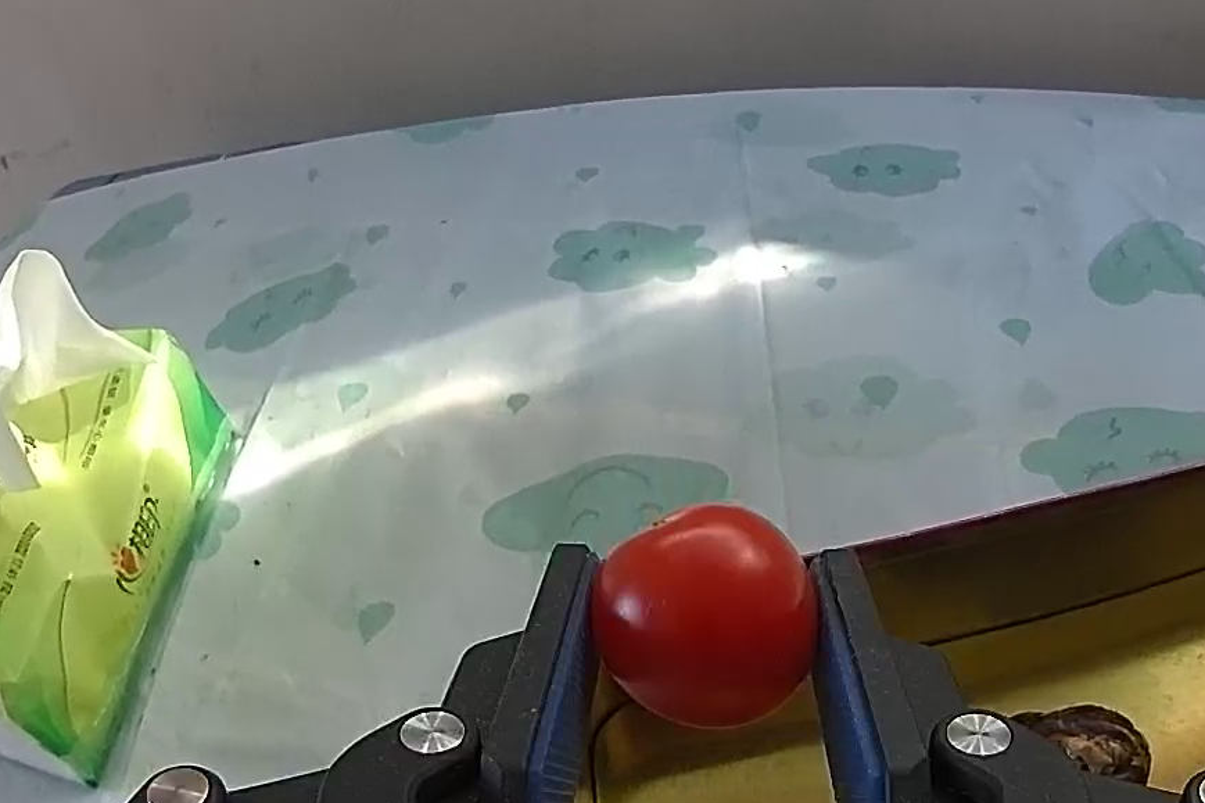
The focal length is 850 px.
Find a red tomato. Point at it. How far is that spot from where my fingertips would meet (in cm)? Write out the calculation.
Where the fingertips would meet: at (699, 572), depth ≈ 13.1 cm
Red tomato: at (699, 608), depth ≈ 10.2 cm
Forward = object depth - fingertip depth = 10.2 - 13.1 = -2.9 cm
Right of the fingertips ≈ 0.0 cm
Down from the fingertips ≈ -0.3 cm
Distance = √(forward² + right² + down²) = √((-2.9)² + 0.0² + (-0.3)²) = 2.9 cm
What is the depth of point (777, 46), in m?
0.534
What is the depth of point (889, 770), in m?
0.075
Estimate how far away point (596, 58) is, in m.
0.553
